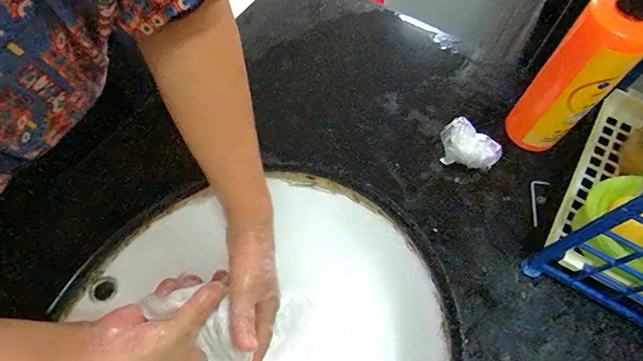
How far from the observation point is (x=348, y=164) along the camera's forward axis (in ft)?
1.433

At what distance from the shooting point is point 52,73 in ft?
0.853

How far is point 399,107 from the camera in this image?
1.529 ft

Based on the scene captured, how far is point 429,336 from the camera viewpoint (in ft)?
1.495

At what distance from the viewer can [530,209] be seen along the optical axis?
39.7 centimetres

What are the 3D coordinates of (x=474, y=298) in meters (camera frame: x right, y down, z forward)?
(0.145, 0.113, 0.369)

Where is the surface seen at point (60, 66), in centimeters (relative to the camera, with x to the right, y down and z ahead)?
(-17.5, -7.7, 26.0)

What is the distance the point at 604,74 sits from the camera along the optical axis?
311mm

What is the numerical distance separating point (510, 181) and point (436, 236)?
0.104 metres

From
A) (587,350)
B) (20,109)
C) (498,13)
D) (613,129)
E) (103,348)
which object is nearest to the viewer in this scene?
(20,109)

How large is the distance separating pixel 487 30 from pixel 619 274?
885 mm

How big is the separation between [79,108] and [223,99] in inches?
4.64

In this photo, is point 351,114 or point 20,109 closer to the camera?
point 20,109

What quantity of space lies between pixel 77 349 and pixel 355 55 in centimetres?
42.5

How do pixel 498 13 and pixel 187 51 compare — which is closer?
pixel 187 51

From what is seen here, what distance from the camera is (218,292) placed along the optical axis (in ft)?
1.157

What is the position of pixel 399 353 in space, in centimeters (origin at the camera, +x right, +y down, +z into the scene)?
(9.4, 20.9, 46.7)

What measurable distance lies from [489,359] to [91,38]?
16.17 inches

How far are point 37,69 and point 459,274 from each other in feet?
1.239

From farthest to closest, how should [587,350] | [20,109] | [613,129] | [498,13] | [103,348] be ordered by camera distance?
[498,13]
[613,129]
[587,350]
[103,348]
[20,109]

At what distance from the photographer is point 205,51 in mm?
323

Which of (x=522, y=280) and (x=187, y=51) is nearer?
(x=187, y=51)

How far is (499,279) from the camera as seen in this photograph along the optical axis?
1.224ft
